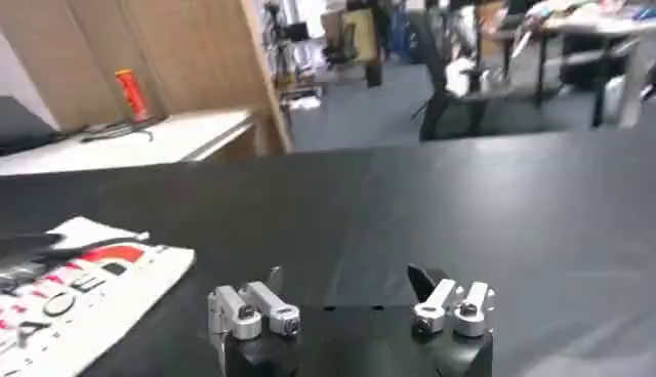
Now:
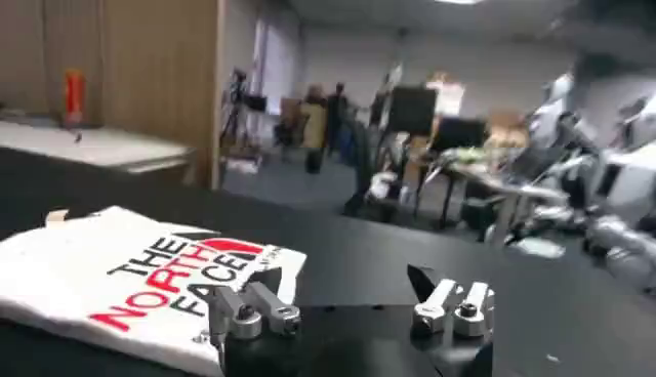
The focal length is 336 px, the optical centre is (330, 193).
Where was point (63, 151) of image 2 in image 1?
[142, 155]
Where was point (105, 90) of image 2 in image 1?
[156, 79]
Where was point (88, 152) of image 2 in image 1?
[164, 147]
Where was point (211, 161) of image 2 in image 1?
[273, 112]
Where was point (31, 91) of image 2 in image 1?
[103, 103]
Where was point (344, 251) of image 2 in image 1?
[463, 190]
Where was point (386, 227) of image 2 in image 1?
[502, 140]
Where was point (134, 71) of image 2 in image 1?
[173, 48]
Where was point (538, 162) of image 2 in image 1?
out of view
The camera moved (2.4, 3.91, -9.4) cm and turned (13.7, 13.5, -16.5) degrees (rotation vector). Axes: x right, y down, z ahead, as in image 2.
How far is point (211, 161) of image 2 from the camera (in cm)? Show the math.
In image 1: (273, 112)
Lens distortion: small
Corrected for the turn = (273, 112) rotated by (-13.7, -13.5, 16.5) degrees = (206, 166)
Shift in x = 206 - 211 = -5 px, too small to triangulate
Estimated depth ~ 124.9 cm
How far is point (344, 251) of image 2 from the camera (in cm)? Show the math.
In image 1: (463, 190)
Lens distortion: small
Corrected for the turn = (463, 190) rotated by (-13.7, -13.5, 16.5) degrees = (366, 295)
Shift in y = 295 - 251 = 44 px
Pixels from centre = 295 - 193 = 102 px
Depth = (focal length * move down - pixels from centre * move ahead) / shift = (336 * 3.91 - 102 * (-9.4)) / 44 = (1313.76 - (-958.8)) / 44 = 2272.56 / 44 = 51.6 cm
